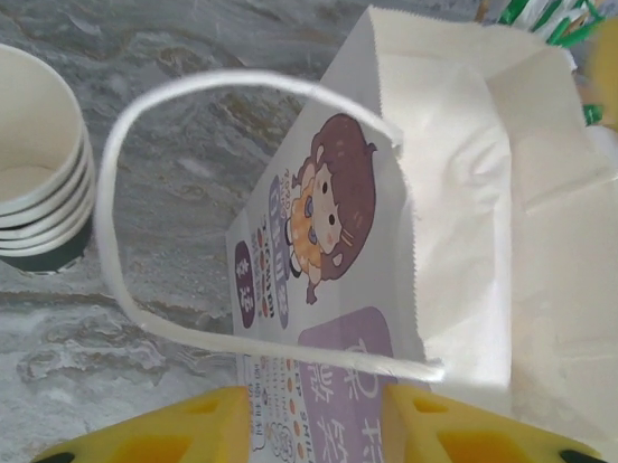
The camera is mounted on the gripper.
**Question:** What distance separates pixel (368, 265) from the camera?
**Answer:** ~162 mm.

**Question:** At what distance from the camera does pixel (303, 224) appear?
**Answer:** ~220 mm.

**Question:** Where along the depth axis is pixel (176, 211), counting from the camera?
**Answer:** ~402 mm.

